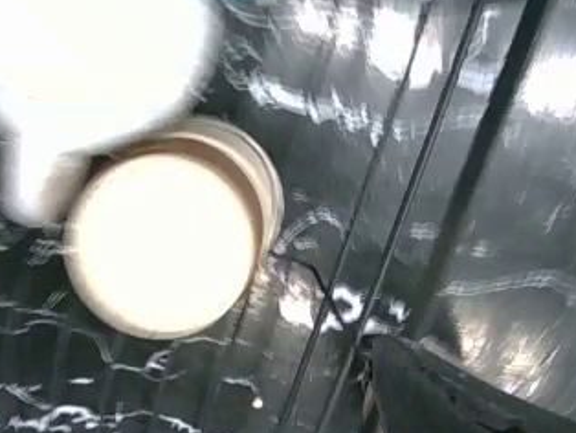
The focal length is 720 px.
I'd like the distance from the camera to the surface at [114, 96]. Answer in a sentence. The depth is 24.1 cm.
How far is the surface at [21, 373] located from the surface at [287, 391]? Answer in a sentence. My estimate is 14.5 cm.
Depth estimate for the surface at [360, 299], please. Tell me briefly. Looks like 37.3 cm.
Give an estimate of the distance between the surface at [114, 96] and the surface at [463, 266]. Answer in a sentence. It comes to 20.7 cm.
